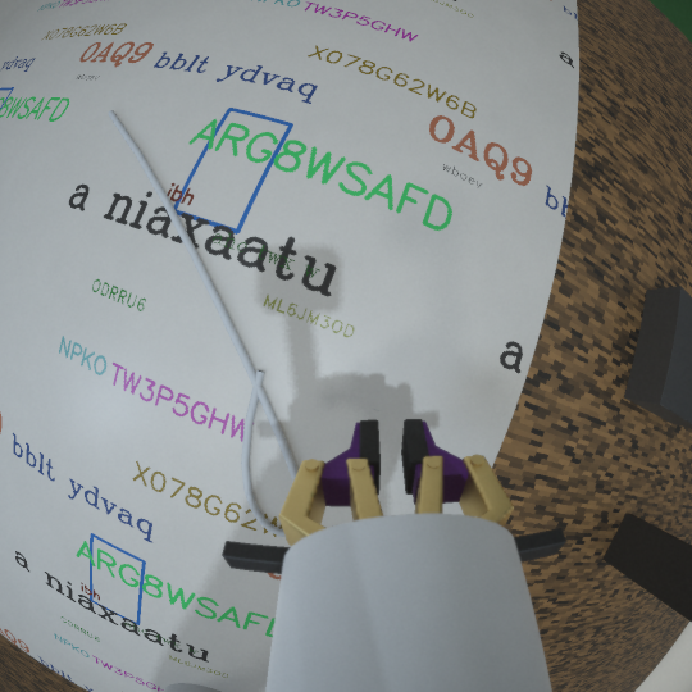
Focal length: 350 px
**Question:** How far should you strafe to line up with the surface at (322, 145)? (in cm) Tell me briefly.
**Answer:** It's 3.7cm to the left.

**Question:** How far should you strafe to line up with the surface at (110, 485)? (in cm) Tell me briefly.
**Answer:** It's 17.9cm to the left.

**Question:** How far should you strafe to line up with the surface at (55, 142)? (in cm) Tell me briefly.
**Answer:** It's 24.9cm to the left.

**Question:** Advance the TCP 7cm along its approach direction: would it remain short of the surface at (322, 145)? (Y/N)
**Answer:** Y.

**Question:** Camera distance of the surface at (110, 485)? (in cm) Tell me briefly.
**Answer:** Roughly 18.2cm.

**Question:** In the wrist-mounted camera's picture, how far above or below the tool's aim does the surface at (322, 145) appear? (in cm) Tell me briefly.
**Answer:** Offset is 11.0cm up.

